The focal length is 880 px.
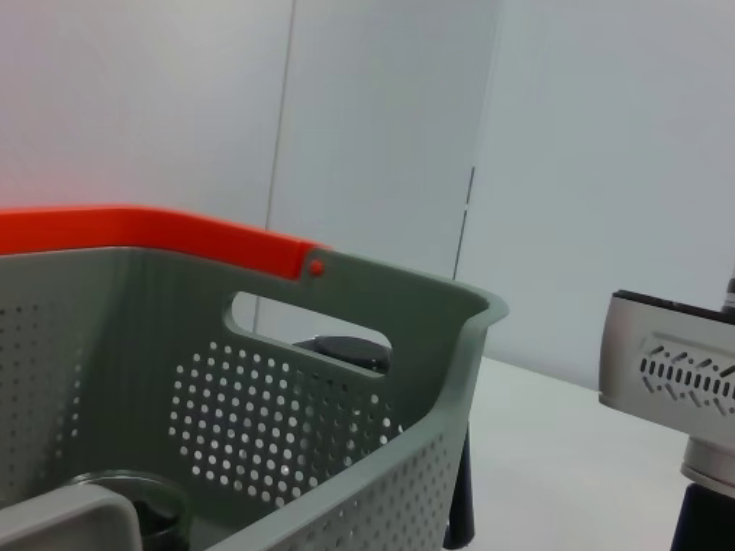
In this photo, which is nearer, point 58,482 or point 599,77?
point 58,482

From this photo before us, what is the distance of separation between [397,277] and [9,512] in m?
0.310

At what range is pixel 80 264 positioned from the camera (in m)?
0.500

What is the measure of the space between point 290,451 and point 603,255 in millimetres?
529

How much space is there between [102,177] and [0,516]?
375 millimetres

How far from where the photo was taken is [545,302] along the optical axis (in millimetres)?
974

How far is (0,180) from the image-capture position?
46.5cm

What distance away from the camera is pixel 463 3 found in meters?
0.875

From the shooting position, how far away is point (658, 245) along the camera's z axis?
906 millimetres

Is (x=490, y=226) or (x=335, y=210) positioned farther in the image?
(x=490, y=226)

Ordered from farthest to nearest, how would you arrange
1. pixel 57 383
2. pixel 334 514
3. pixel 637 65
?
pixel 637 65
pixel 57 383
pixel 334 514

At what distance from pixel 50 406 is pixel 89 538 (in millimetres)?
332

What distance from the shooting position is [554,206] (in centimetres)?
95.7

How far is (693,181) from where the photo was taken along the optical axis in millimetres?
882

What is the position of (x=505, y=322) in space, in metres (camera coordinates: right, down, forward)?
(0.156, 0.053, 1.000)

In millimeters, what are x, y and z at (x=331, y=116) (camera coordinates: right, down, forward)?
(-30, -130, 720)

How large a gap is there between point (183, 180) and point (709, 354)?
14.51 inches

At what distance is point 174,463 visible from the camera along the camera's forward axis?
54.2cm

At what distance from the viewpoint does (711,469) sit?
1.121 feet

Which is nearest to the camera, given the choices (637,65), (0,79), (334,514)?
(334,514)

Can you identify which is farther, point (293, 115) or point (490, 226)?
point (490, 226)

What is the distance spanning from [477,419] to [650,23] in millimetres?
431

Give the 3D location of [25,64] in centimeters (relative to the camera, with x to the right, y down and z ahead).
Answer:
(-17.8, -11.0, 46.2)
